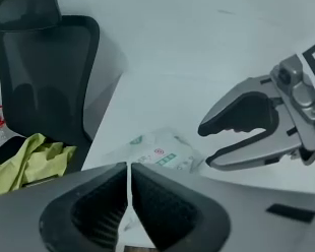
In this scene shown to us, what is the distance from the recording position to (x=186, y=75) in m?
0.67

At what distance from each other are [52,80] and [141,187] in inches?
23.78

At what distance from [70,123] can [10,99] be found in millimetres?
329

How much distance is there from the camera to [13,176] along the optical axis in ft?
1.48

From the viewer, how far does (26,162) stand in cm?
52.5

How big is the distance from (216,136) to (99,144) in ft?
0.94

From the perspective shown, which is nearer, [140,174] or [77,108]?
[140,174]

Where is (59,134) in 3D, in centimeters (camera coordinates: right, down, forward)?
(-46.0, 6.1, 65.2)

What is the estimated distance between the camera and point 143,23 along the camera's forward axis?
1.683 ft

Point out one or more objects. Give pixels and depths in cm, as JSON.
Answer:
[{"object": "pack", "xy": [162, 153], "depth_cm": 28.3}]

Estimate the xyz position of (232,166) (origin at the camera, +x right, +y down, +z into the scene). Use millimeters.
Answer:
(82, 46, 171)

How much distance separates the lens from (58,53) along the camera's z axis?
0.45 metres

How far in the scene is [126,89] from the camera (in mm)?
532

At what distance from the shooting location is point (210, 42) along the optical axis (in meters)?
0.58

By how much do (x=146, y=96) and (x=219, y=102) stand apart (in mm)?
338

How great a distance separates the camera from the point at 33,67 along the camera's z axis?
467 mm

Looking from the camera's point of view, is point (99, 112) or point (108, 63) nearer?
point (108, 63)

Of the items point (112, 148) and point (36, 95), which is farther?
point (36, 95)
